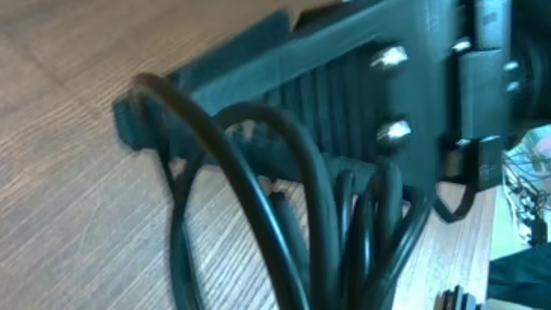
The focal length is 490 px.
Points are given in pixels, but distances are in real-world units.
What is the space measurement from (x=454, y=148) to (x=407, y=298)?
13.49 inches

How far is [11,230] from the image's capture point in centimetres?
32.1

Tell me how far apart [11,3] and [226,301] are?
286 mm

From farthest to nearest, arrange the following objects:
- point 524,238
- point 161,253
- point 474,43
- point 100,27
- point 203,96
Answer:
point 524,238 > point 100,27 > point 161,253 > point 474,43 > point 203,96

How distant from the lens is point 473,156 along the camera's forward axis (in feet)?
0.495

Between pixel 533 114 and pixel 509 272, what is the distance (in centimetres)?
162.0

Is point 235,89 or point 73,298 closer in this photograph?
point 235,89

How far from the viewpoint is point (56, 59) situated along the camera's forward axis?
0.408 meters

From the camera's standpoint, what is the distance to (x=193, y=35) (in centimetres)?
50.4

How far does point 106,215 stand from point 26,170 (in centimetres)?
5.8

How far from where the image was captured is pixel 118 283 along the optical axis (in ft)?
1.096

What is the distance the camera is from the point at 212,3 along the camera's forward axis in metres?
0.547

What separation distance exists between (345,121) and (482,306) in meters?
0.420

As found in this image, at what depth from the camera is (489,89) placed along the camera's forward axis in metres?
0.146

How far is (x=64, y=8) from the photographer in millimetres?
440

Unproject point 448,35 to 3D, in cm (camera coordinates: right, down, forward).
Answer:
(5.1, -3.5, 14.1)

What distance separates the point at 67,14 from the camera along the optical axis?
0.438 m

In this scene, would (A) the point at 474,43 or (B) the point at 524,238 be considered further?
(B) the point at 524,238

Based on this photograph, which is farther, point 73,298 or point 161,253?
point 161,253

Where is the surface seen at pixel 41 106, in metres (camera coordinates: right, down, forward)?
(-0.166, -0.034, 0.379)

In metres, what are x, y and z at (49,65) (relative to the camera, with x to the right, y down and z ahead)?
(-0.170, -0.067, 0.402)

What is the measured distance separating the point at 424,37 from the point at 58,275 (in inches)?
10.84

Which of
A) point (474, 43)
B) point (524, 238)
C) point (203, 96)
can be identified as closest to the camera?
point (203, 96)
